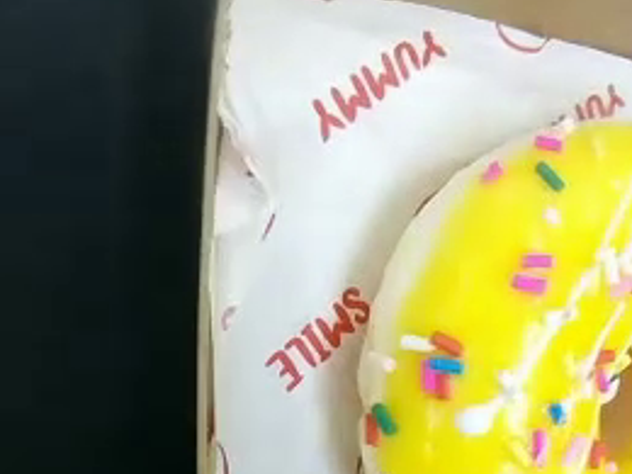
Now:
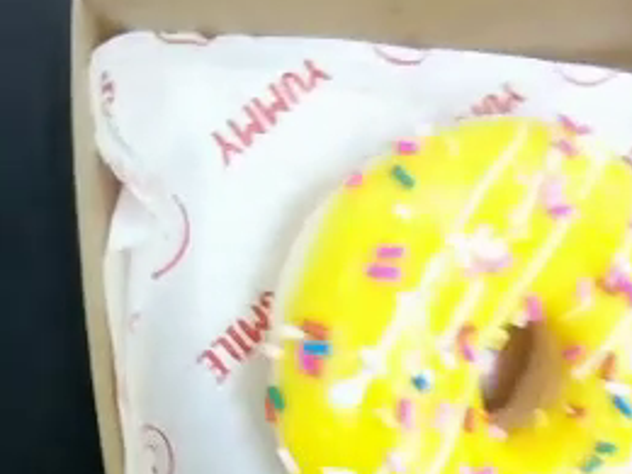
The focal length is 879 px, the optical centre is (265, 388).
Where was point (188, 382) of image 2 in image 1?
[258, 387]
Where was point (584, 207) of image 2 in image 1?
out of view
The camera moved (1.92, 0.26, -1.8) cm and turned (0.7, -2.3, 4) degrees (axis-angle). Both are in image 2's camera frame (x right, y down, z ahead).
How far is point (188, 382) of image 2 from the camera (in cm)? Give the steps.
Match in image 1: (258, 387)
Lens distortion: small
Without the rotation = (258, 387) rotated by (-0.7, 2.3, -4) degrees = (294, 397)
Shift in x = 294 − 188 = 106 px
Pixels from centre = 294 − 265 = 29 px
Depth = (focal length × move right − pixels from centre × move ahead) ÷ shift = (879 × 1.92 − 29 × (-1.8)) ÷ 106 = (1687.68 − (-52.2)) ÷ 106 = 1739.88 ÷ 106 = 16.4 cm
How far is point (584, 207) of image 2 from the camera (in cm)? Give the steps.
Match in image 1: out of view, so can't triangulate
Depth by eye ≈ 14.5 cm
